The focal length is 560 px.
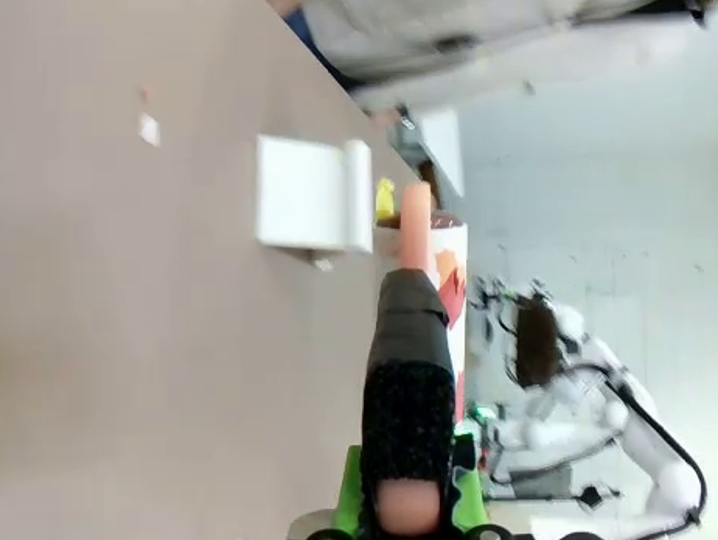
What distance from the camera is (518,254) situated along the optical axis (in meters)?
3.91

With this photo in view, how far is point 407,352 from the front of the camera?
0.12m

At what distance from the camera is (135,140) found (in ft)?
1.19

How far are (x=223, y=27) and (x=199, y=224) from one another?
0.19 meters

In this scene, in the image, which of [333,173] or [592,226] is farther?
[592,226]

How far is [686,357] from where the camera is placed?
131.99 inches

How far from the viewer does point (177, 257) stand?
15.83 inches

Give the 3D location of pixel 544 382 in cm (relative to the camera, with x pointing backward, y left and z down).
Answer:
(-104.8, -36.4, 21.7)

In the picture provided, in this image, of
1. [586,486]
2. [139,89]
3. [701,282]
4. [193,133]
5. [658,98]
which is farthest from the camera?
[701,282]

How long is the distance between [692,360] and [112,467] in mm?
3895

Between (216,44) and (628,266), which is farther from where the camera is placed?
(628,266)

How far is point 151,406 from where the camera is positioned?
0.36 metres

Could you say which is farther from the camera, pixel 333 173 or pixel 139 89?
pixel 333 173

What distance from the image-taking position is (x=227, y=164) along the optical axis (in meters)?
0.48

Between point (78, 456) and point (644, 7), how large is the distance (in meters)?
0.86

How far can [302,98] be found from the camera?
25.19 inches

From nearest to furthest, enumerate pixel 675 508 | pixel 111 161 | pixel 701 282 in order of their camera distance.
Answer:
1. pixel 111 161
2. pixel 675 508
3. pixel 701 282

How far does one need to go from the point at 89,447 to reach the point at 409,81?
2.332ft

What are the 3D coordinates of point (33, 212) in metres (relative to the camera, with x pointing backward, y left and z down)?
(-0.275, 0.180, -0.033)

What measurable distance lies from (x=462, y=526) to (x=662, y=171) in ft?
13.75

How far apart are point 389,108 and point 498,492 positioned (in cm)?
207.8

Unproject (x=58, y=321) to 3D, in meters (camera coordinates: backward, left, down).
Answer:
(-0.289, 0.171, 0.028)

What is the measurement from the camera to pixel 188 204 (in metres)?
0.42
